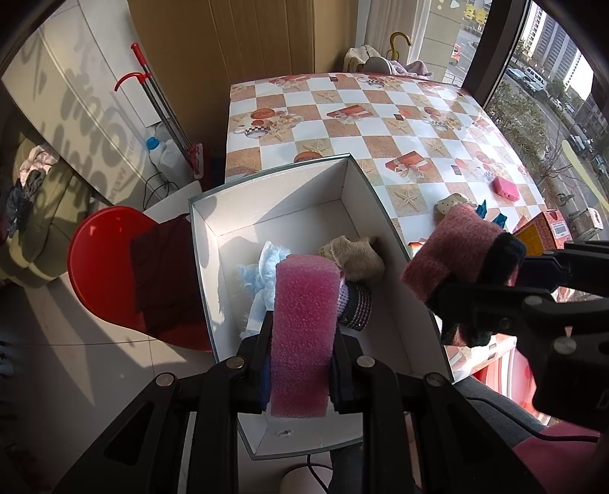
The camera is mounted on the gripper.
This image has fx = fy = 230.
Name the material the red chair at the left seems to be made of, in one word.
Plastic
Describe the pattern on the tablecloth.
It has a checkered pattern of white and brownish squares decorated with starfish and other motifs.
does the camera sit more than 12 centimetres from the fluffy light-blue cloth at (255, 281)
yes
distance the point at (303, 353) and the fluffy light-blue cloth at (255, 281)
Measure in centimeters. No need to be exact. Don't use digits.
nineteen centimetres
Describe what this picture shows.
A black gripper holds a pink spongy block above an open white box with a few soft items inside, next to a table by a window overlooking a street.
